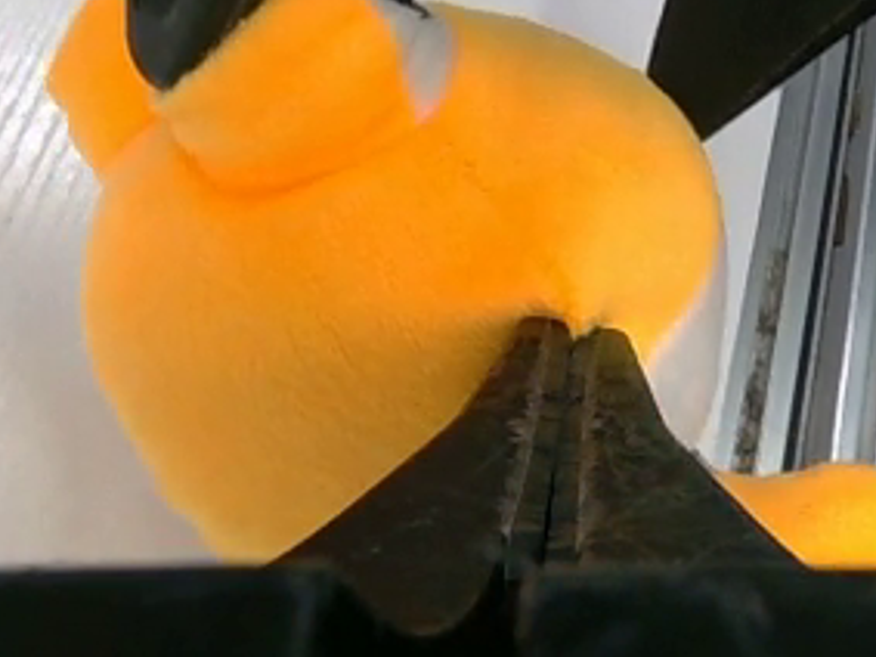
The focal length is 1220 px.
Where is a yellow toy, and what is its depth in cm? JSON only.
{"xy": [388, 178], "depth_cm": 14.4}
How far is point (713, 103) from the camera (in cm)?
20.6
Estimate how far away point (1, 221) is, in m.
0.29
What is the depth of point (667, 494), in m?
0.09
